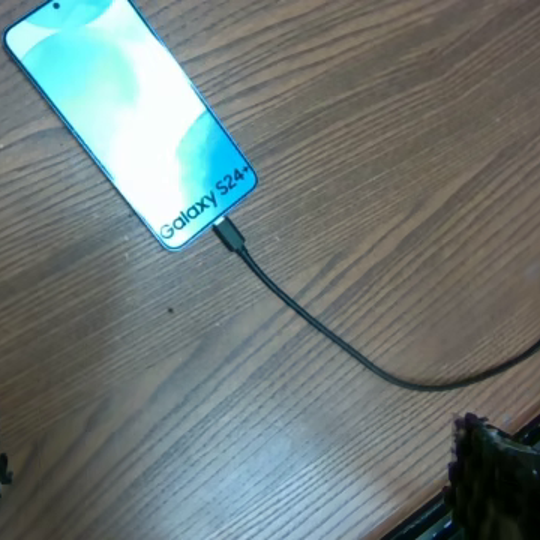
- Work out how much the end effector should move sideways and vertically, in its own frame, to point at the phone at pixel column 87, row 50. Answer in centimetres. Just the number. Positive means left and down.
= [8.3, -6.3]
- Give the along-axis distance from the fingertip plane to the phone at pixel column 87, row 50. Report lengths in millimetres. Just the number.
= 238
